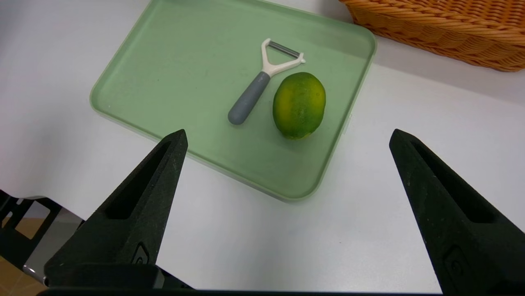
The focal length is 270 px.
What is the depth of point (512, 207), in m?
0.296
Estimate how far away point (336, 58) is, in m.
0.382
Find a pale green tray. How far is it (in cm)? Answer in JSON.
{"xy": [183, 68], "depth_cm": 41.7}
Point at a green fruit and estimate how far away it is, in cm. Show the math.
Pixel: (300, 100)
Endpoints: (299, 72), (299, 139)
Size in the image = 139 − 72 = 67 px
Real size ≈ 7.9 cm
Distance from the camera = focal length × real size / size in the image = 270 × 7.9 / 67 = 31.8 cm
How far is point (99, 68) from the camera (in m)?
0.446
